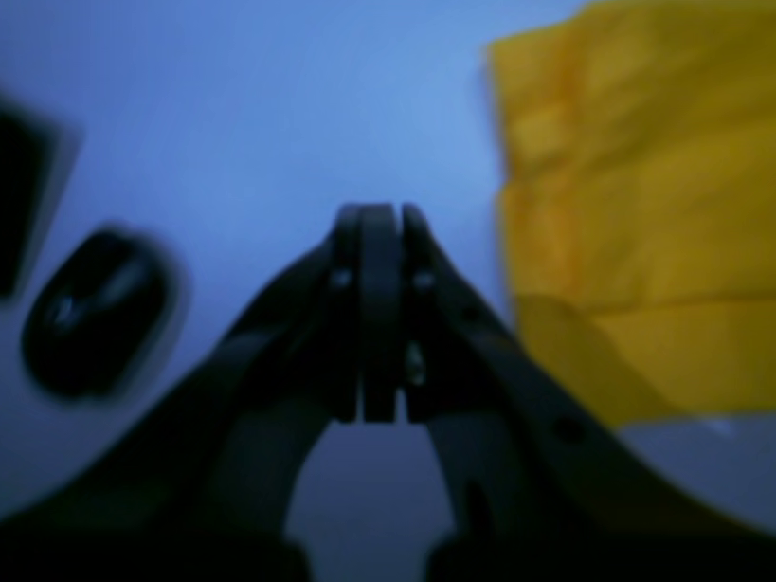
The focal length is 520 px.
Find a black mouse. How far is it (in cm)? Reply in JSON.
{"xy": [102, 300], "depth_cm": 27.0}
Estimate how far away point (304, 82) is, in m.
0.245
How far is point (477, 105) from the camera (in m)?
0.210
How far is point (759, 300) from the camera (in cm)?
16.8
